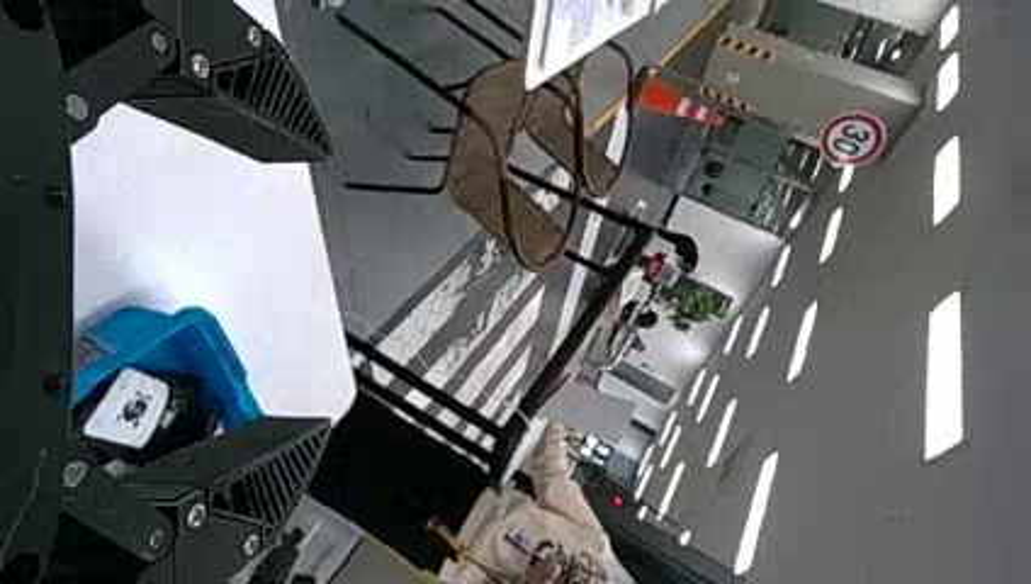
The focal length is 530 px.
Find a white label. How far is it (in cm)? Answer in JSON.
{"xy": [122, 419], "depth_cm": 43.7}
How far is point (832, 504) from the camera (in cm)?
375.4
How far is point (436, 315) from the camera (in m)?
3.109
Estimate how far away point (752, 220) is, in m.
10.377
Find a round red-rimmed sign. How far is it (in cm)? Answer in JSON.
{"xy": [854, 137], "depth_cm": 417.7}
